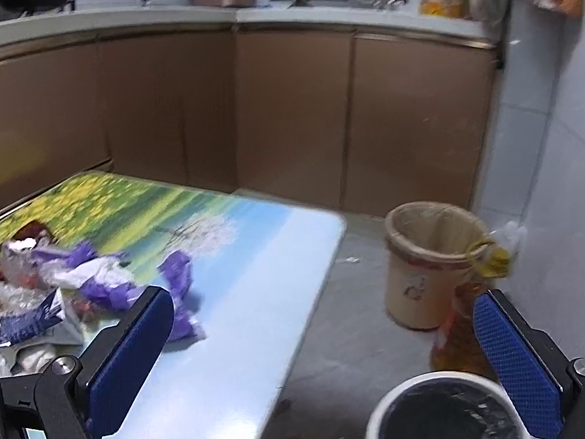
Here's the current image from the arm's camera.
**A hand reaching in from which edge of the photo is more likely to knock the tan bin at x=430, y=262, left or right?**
right

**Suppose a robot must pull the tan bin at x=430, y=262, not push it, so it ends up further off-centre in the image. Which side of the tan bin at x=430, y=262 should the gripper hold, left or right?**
right

